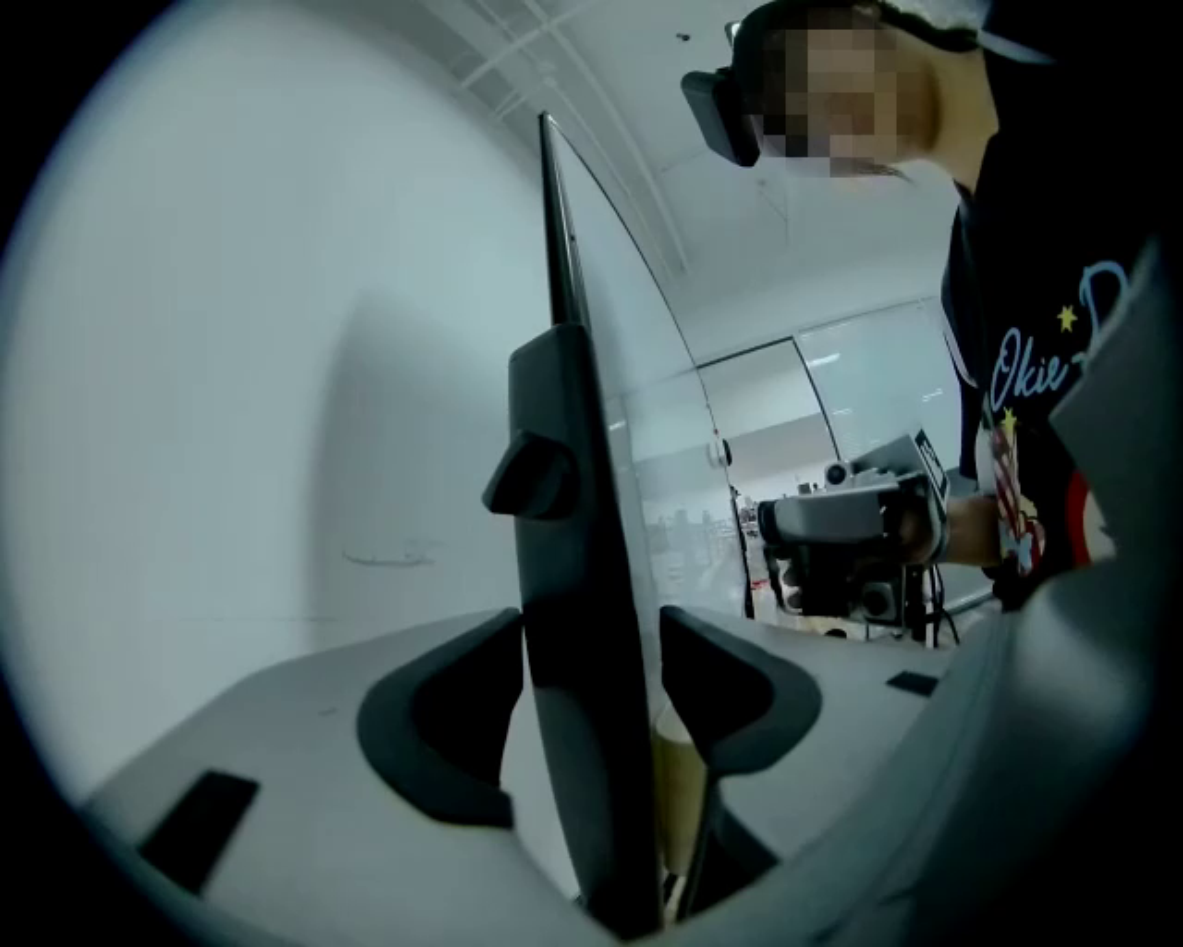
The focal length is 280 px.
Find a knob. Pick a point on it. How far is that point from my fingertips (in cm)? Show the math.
Where the fingertips would meet: at (610, 598), depth ≈ 11.0 cm
Knob: at (531, 479), depth ≈ 9.4 cm
Forward = object depth − fingertip depth = 9.4 − 11.0 = -1.6 cm
Right of the fingertips ≈ -2.9 cm
Down from the fingertips ≈ -5.0 cm
Distance = √(forward² + right² + down²) = √((-1.6)² + (-2.9)² + (-5.0)²) = 6.0 cm
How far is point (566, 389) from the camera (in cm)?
10.0
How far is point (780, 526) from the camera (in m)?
0.126
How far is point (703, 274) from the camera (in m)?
1.977
